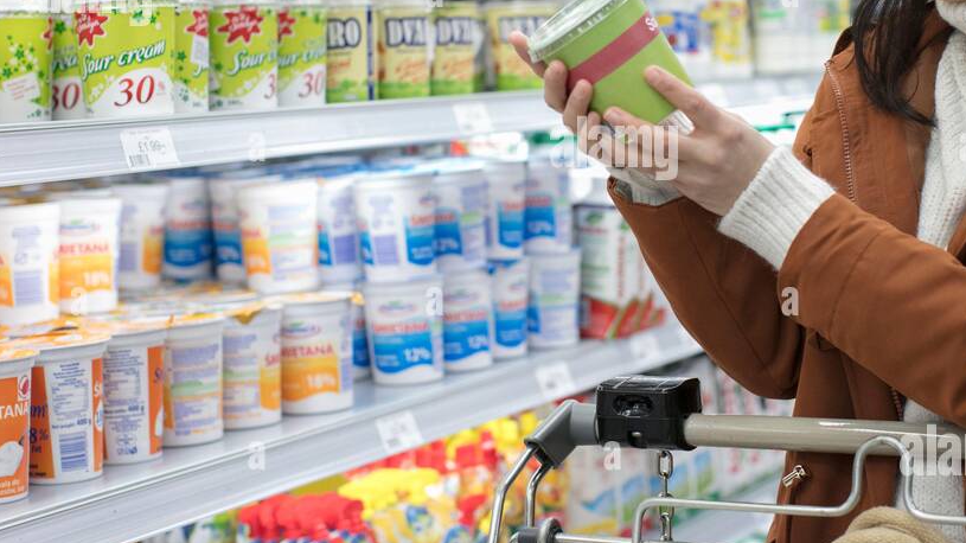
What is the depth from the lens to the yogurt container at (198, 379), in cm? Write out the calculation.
Edge pixels: (193, 314), (193, 446)
True span across the line of sight ≈ 16.9 cm
Span in pixels = 446 - 314 = 132 px
Focal length ≈ 1510 px
Distance = focal length · true span / span in pixels = 1510 · 16.9 / 132 = 193.3 cm
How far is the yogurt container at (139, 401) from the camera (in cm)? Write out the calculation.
Edge pixels: (134, 319), (134, 463)
True span across the line of sight ≈ 17.4 cm
Span in pixels = 463 - 319 = 144 px
Distance = focal length · true span / span in pixels = 1510 · 17.4 / 144 = 182.5 cm
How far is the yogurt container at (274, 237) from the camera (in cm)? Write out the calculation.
Edge pixels: (279, 180), (279, 294)
True span across the line of sight ≈ 16.6 cm
Span in pixels = 294 - 180 = 114 px
Distance = focal length · true span / span in pixels = 1510 · 16.6 / 114 = 219.9 cm
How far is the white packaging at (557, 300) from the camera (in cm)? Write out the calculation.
Edge pixels: (554, 251), (554, 349)
True span across the line of sight ≈ 16.6 cm
Span in pixels = 349 - 251 = 98 px
Distance = focal length · true span / span in pixels = 1510 · 16.6 / 98 = 255.8 cm
